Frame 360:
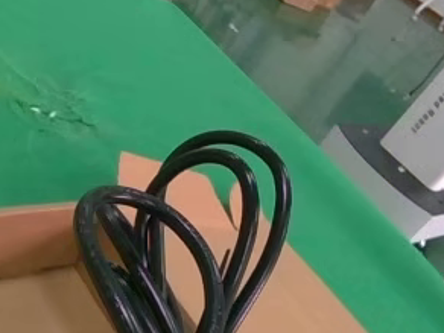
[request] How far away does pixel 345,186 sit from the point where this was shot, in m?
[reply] 0.70
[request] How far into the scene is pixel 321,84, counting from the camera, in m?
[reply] 3.63
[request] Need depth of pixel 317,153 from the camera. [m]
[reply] 0.73
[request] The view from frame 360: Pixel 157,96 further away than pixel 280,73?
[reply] no
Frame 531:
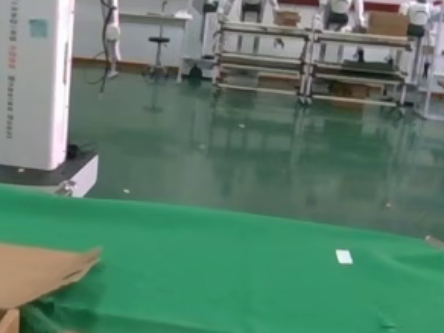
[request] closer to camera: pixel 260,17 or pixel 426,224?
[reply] pixel 426,224
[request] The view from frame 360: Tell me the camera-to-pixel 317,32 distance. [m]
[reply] 4.46
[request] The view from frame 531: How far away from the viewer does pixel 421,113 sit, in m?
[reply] 6.19
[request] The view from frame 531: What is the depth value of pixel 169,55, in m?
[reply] 6.76
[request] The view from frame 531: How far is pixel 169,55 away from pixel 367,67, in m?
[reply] 2.12
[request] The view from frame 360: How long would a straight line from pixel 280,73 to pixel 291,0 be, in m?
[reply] 1.60
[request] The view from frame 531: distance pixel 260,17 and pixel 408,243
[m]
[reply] 5.90
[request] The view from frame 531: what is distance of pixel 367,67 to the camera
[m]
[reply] 6.34
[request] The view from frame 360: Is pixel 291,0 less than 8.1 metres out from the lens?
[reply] yes
